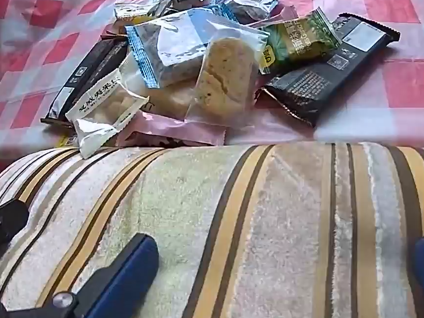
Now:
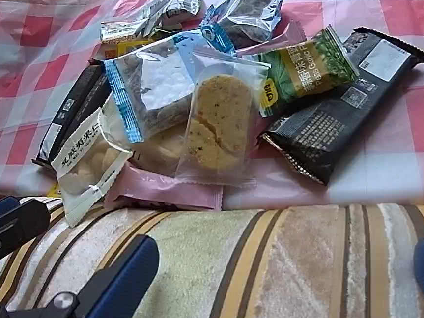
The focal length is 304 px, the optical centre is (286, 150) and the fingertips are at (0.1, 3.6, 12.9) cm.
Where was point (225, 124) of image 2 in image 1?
[231, 76]
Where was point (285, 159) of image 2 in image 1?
[279, 106]
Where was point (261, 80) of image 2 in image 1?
[262, 45]
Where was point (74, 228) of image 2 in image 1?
[86, 159]
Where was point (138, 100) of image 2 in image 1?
[156, 56]
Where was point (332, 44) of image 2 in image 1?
[320, 22]
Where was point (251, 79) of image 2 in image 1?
[254, 43]
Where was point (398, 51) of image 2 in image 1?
[375, 30]
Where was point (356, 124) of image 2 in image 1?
[339, 81]
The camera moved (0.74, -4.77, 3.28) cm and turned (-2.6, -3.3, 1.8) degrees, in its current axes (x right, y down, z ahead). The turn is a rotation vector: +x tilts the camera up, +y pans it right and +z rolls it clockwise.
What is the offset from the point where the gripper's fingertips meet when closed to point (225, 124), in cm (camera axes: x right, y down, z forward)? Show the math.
In image 1: (231, 76)
Lens distortion: small
With the camera's turn undone = (231, 76) rotated by (2.6, 3.3, -1.8) degrees = (246, 63)
Disparity in y = 63 − 124 = -61 px
Pixels from centre = 63 − 150 = -87 px
Depth = (focal length × move down − pixels from centre × move ahead) / disparity = (304 × (-4.77) − (-87) × 3.28) / (-61) = (-1450.08 − (-285.36)) / (-61) = -1164.72 / (-61) = 19.1 cm
Right of the camera = (x − centre x) × depth / focal length = (225 − 286) × 19.1 / 304 = -3.8 cm
Down from the camera = (y − centre y) × depth / focal length = (124 − 150) × 19.1 / 304 = -1.6 cm
From the fingertips = (right, down, depth) − fingertips = (-3.8, -1.6, 19.1) − (0.1, 3.6, 12.9) = (-3.9, -5.2, 6.2) cm
Between the fingers? no
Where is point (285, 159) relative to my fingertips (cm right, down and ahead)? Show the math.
In image 1: (279, 106)
Lens distortion: small
With the camera's turn undone = (279, 106) rotated by (2.6, 3.3, -1.8) degrees = (295, 92)
Disparity in y = 92 − 159 = -67 px
Pixels from centre = 92 − 150 = -58 px
Depth = (focal length × move down − pixels from centre × move ahead) / disparity = (304 × (-4.77) − (-58) × 3.28) / (-67) = (-1450.08 − (-190.24)) / (-67) = -1259.84 / (-67) = 18.8 cm
Right of the camera = (x − centre x) × depth / focal length = (285 − 286) × 18.8 / 304 = -0.1 cm
Down from the camera = (y − centre y) × depth / focal length = (159 − 150) × 18.8 / 304 = 0.6 cm
From the fingertips = (right, down, depth) − fingertips = (-0.1, 0.6, 18.8) − (0.1, 3.6, 12.9) = (-0.2, -3.0, 5.9) cm
Between the fingers? no
